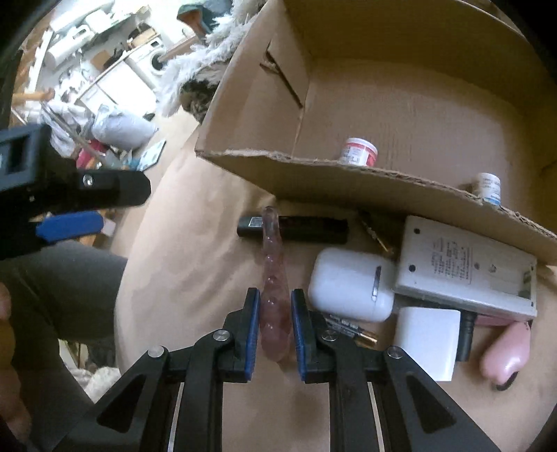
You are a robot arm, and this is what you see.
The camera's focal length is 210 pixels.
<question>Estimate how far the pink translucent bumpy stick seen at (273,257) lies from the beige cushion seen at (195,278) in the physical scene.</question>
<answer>0.079 metres</answer>
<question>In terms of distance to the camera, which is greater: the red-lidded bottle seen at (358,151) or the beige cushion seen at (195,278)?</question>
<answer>the beige cushion</answer>
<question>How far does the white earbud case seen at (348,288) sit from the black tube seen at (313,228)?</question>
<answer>0.046 metres</answer>
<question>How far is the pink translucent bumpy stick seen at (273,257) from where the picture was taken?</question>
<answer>0.130 metres</answer>
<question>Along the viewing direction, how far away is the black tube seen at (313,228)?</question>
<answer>0.140 metres</answer>
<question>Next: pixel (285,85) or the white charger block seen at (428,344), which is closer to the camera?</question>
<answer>the white charger block seen at (428,344)</answer>
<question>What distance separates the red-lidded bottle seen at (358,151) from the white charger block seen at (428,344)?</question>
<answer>0.130 metres</answer>
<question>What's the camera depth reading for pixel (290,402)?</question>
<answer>0.110 metres</answer>
